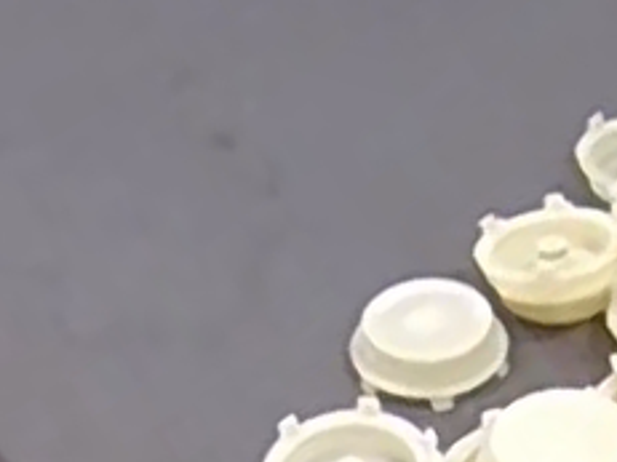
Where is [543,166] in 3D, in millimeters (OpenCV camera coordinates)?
(104, -28, 689)

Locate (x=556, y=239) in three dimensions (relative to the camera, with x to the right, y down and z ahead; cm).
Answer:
(9.8, 0.3, 61.1)

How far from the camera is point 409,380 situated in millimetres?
580

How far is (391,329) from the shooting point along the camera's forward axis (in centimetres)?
58.8

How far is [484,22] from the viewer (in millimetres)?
810

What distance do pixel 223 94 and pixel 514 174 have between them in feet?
0.575

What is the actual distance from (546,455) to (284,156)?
0.260 metres

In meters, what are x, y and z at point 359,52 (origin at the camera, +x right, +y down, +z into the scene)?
(0.026, -0.090, 0.791)

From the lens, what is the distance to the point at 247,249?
672 millimetres

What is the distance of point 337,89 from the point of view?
766 millimetres

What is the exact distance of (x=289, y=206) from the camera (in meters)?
0.694

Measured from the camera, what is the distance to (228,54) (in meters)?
0.823

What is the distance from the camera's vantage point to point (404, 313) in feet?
1.939

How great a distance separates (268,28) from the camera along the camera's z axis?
834 millimetres
